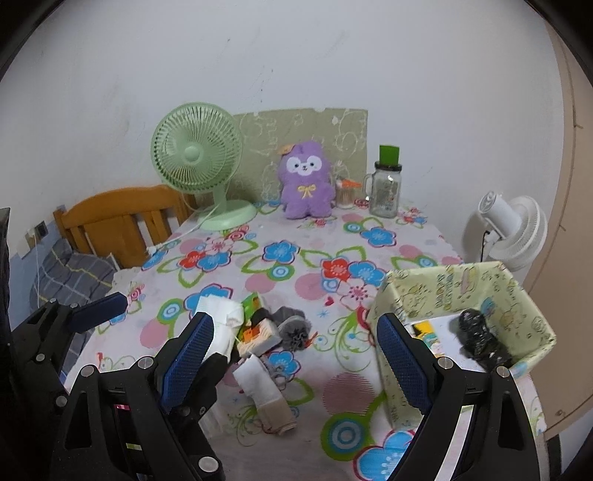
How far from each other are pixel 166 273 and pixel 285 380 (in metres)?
0.326

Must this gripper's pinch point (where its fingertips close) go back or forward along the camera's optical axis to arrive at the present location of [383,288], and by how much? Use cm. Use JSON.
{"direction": "forward", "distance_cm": 9.7}

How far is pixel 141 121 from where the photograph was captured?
54.5cm

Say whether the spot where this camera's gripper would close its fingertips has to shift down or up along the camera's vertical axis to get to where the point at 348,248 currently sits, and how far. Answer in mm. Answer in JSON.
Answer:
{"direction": "up", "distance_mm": 48}

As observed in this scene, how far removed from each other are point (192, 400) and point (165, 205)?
0.750 meters

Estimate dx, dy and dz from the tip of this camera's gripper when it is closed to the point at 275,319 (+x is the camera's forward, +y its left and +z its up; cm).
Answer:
(15.0, 2.5, -4.7)

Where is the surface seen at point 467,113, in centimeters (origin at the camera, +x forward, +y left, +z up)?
(47.3, -56.1, 45.4)

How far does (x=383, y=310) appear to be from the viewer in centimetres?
22.3

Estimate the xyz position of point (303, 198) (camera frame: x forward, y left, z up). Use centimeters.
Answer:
(54.9, -2.1, 13.6)

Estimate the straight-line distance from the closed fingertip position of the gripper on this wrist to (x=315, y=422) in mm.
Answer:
150

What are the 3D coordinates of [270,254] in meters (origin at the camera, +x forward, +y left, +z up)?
(0.449, 0.047, -0.002)

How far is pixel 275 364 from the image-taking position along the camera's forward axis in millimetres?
252

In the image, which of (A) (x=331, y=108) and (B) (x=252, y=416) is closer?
(B) (x=252, y=416)

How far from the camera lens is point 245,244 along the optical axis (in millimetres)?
490

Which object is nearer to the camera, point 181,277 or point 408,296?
point 408,296

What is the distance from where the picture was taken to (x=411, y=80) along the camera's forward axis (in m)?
0.455

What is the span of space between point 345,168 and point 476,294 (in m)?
0.512

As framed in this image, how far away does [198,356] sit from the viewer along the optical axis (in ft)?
0.299

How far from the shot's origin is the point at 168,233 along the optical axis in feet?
2.484

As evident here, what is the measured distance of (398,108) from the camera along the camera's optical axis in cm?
51.3

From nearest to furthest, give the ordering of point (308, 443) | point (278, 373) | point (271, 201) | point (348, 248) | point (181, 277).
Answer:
1. point (308, 443)
2. point (278, 373)
3. point (181, 277)
4. point (348, 248)
5. point (271, 201)

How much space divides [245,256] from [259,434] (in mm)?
331

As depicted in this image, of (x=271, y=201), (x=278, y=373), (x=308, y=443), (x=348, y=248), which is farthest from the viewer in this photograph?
(x=271, y=201)

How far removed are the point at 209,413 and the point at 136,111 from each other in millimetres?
862

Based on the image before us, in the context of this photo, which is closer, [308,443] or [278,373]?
[308,443]

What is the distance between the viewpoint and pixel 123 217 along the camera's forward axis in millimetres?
710

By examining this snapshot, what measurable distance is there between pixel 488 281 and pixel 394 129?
51.6cm
